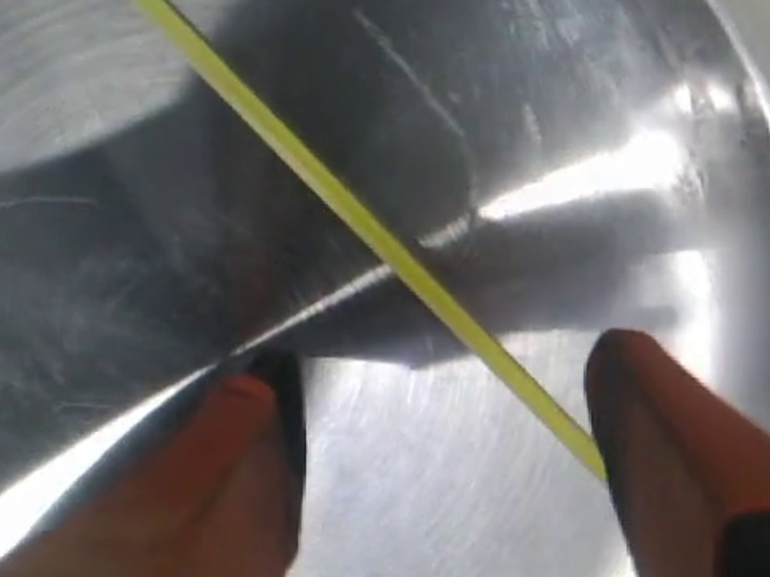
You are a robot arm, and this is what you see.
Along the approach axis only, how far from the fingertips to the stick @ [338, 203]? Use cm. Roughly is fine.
about 6 centimeters
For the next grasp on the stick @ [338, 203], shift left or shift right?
left
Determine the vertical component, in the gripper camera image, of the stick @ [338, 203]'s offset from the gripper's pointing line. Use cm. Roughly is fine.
up 1 centimeter
